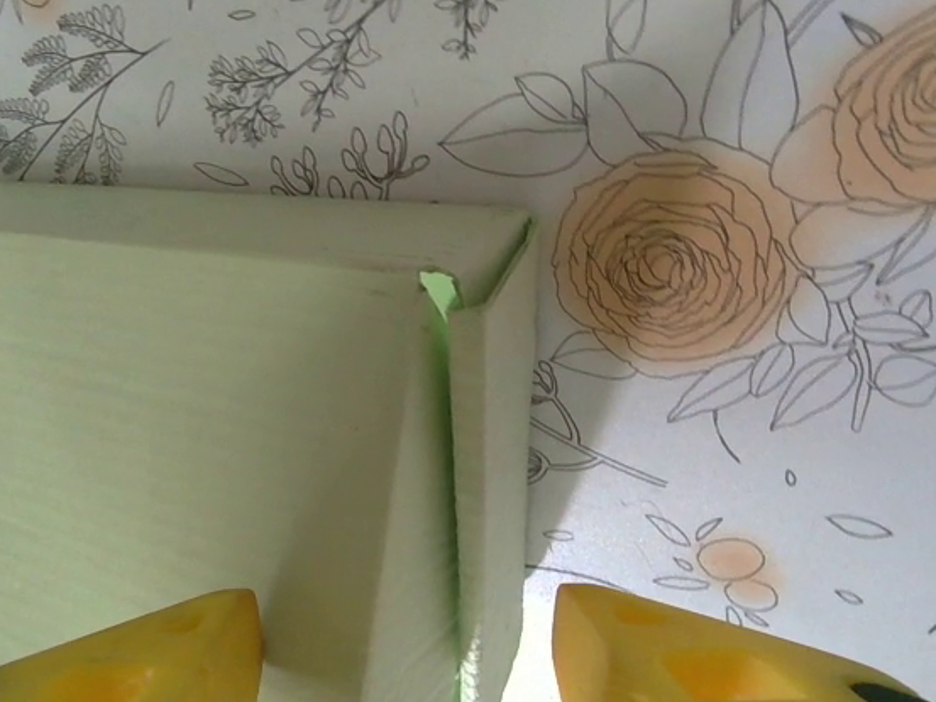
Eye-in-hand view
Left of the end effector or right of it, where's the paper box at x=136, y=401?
Left.
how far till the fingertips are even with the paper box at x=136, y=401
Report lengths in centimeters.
2.1 centimeters.
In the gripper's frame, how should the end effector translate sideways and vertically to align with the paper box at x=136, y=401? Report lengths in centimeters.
4.2 centimeters to the left; 2.4 centimeters up.
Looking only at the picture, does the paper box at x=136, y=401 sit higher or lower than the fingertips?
Higher.
